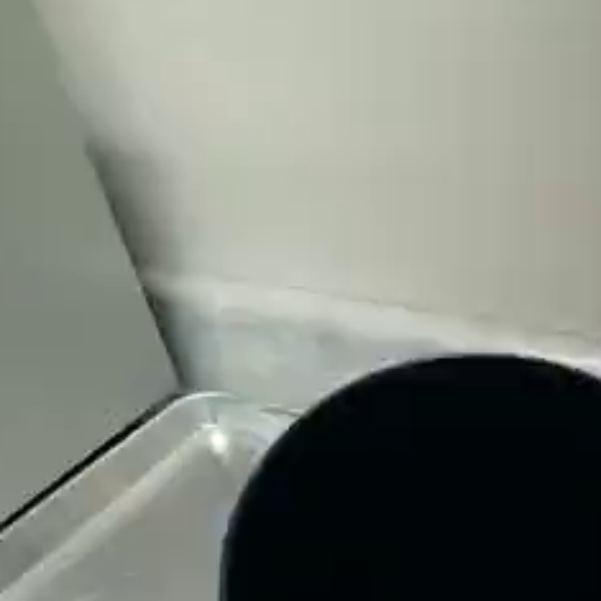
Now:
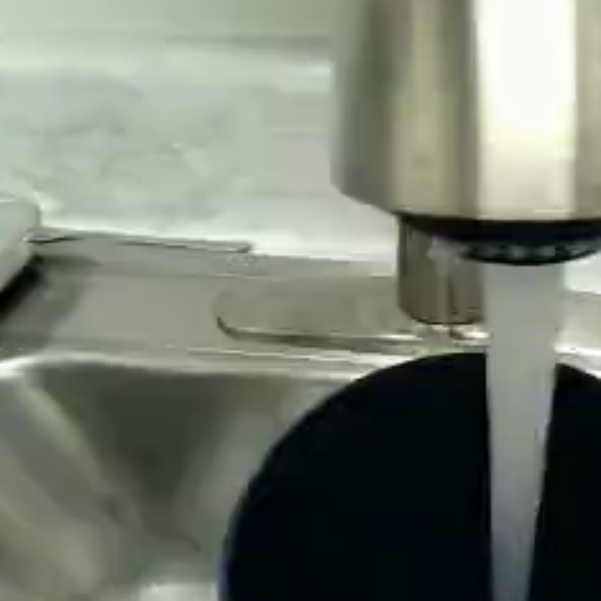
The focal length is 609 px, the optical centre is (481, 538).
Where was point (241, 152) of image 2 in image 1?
out of view
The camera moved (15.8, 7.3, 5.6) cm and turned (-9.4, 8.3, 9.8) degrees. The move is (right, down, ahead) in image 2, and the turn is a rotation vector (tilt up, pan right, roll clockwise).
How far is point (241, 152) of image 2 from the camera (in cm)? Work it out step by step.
Same point in image 1: out of view, so can't triangulate
Depth by eye ≈ 35.5 cm
